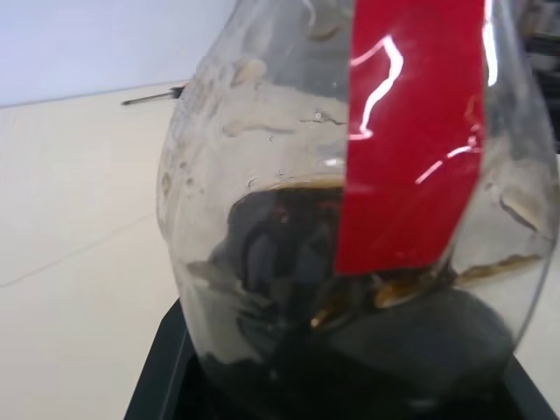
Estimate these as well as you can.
Q1. How much further from the camera does the spot at pixel 539,291 appear to be than the spot at pixel 404,319, in cm?
A1. 4.9

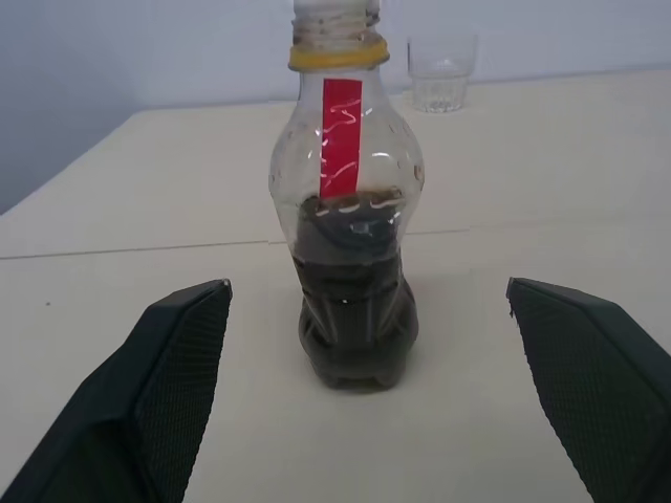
Q2. How much further from the camera does the dark drink located at 351,304 appear to be than the spot at pixel 589,436, in cm?
A2. 9.2

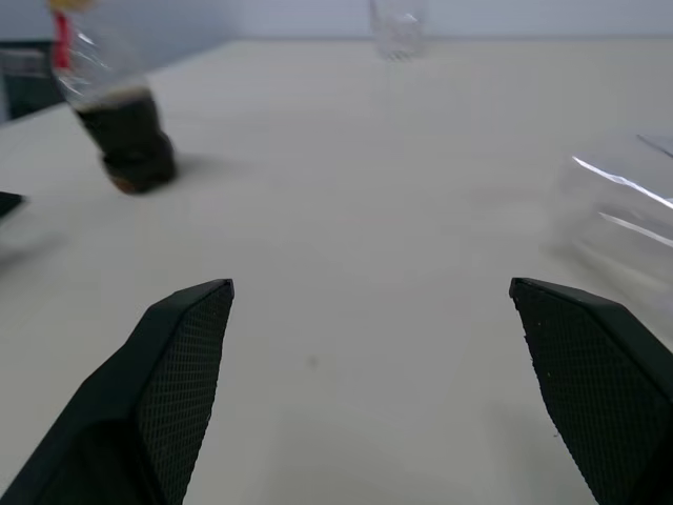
Q3. How much further from the camera does the spot at pixel 562,269 appear to be than the spot at pixel 641,345, in cm?
A3. 14.7

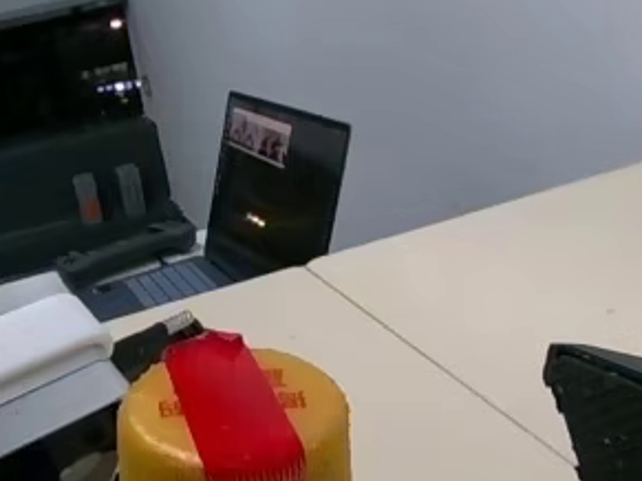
Q4. How much further from the camera does the spot at pixel 506,387 appear to be than the red tape strip located at 230,415, in cm?
A4. 39.3

